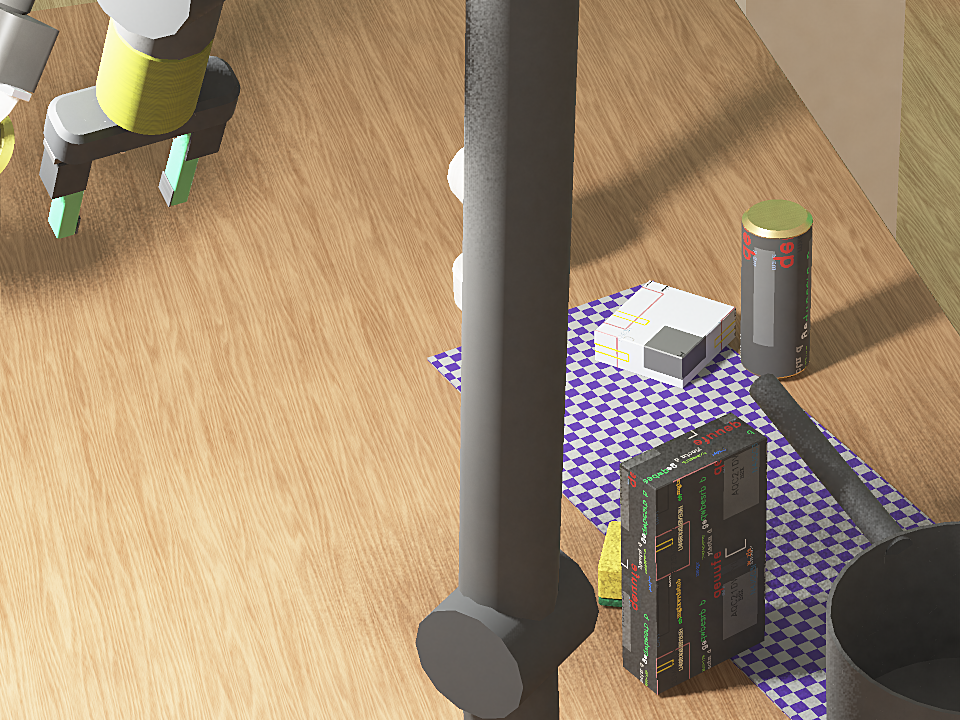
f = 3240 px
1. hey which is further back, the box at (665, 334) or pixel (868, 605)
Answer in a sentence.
Comparing pixel (868, 605) and the box at (665, 334), the more distant object is the box at (665, 334).
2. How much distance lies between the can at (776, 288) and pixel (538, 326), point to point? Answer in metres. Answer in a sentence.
Between the can at (776, 288) and pixel (538, 326), the distance is 0.6 m.
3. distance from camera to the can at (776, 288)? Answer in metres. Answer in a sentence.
The z-distance from the camera to the can at (776, 288) is 2.4 m.
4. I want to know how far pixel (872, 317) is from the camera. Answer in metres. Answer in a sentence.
The estimated depth of pixel (872, 317) from the camera is 2.5 m.
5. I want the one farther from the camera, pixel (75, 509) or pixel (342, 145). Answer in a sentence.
For pixel (75, 509) versus pixel (342, 145), the deeper object is pixel (342, 145).
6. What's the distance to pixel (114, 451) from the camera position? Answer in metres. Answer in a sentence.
Seen from the camera, pixel (114, 451) lies at a depth of 2.4 m.
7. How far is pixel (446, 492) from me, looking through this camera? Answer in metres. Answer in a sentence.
By my estimate, pixel (446, 492) is 2.4 m from the camera.
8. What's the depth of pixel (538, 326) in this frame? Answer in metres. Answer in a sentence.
Pixel (538, 326) lies at roughly 1.8 m from the camera.
